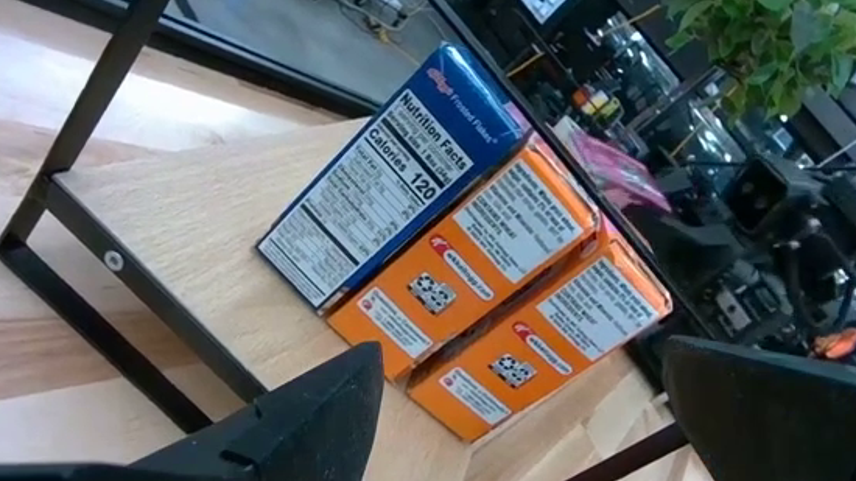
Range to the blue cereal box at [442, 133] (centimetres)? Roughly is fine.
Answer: 17 cm
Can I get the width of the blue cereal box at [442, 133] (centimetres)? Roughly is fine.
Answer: 4 cm
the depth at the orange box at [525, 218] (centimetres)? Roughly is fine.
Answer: 18 cm
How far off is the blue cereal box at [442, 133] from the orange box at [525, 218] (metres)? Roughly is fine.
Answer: 0.04 m
